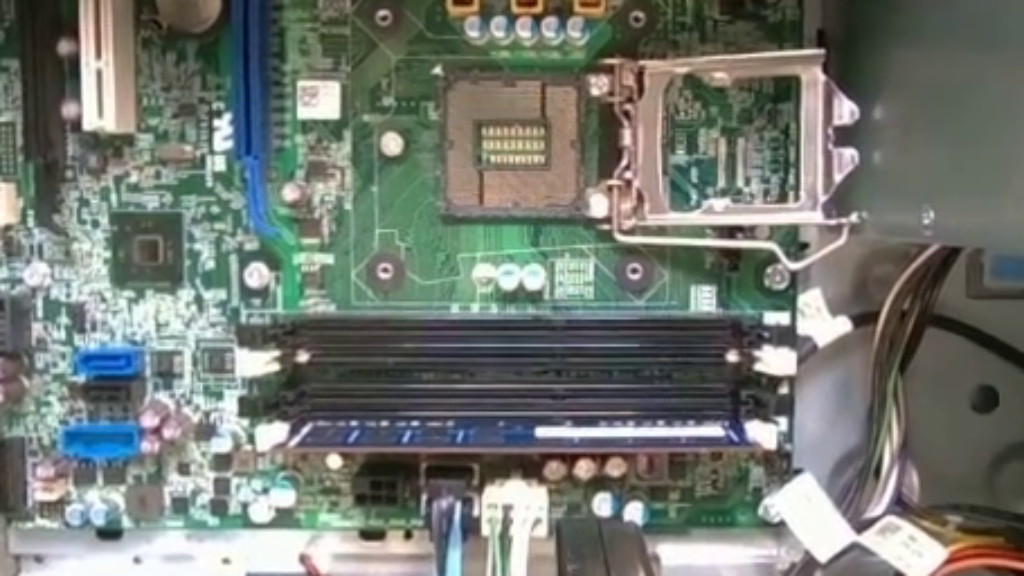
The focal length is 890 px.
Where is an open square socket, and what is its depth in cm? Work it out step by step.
Position in the image: (514, 142)
Opposite edges: (513, 77), (513, 217)
Apparent size = 217 - 77 = 140 px
True size ~ 4.2 cm
Distance = focal length * true size / apparent size = 890 * 4.2 / 140 = 26.7 cm
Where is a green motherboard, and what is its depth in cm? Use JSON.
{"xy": [399, 196], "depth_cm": 26.9}
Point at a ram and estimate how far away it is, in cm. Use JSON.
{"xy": [518, 426], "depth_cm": 26.2}
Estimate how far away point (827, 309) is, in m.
0.278
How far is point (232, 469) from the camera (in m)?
0.275
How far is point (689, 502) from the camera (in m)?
0.277
